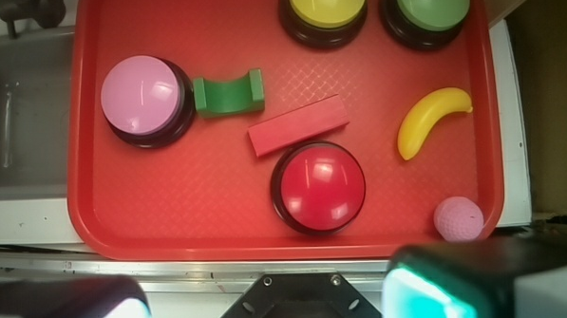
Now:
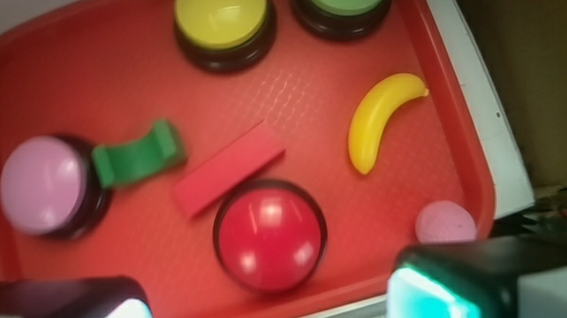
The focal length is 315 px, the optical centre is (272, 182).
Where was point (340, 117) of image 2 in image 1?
[397, 109]
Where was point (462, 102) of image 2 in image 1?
[496, 125]
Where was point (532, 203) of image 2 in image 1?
[528, 223]
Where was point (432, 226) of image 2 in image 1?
[450, 212]
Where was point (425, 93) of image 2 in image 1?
[469, 110]
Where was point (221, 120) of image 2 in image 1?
[300, 85]
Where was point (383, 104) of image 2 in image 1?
[436, 108]
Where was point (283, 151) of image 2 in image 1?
[346, 124]
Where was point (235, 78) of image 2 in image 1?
[319, 54]
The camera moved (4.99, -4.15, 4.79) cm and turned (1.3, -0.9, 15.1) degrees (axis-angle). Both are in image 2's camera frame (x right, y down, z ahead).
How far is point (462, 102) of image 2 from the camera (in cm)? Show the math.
In image 1: (496, 125)
Lens distortion: too large to triangulate
Depth by eye ≈ 24.3 cm
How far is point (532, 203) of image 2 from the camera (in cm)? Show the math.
In image 1: (528, 223)
Lens distortion: too large to triangulate
Depth by eye ≈ 25.5 cm
